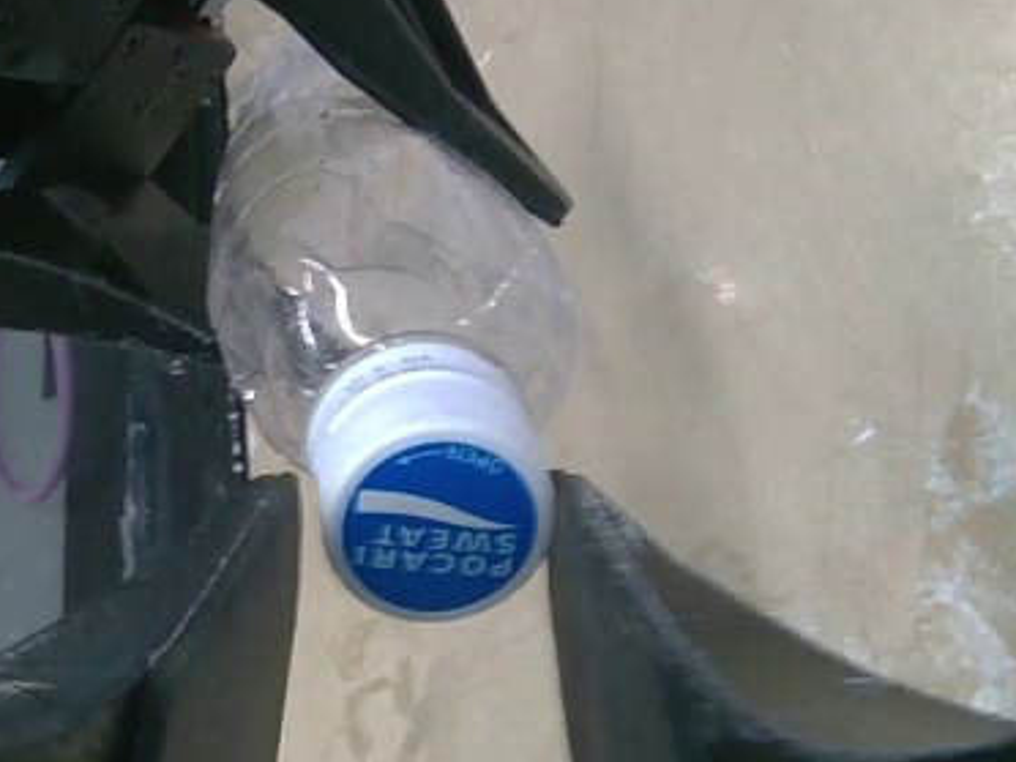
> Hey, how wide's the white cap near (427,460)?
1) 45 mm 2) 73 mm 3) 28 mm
3
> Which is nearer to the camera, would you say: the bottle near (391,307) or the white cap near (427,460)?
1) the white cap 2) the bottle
1
